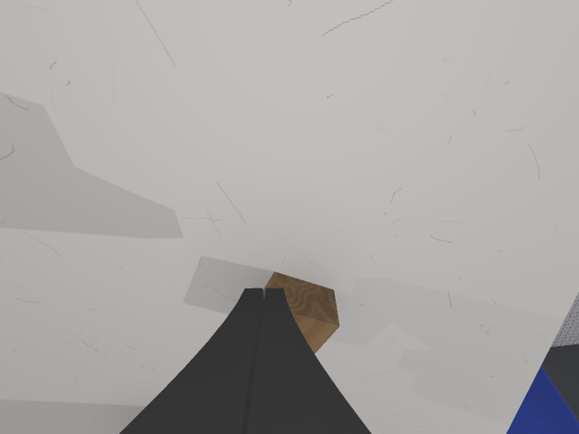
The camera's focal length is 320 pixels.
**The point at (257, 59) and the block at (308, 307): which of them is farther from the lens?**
block at (308, 307)

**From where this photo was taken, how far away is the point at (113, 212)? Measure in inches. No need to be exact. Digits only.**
5

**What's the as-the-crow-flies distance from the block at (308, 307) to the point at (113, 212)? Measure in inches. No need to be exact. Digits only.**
3

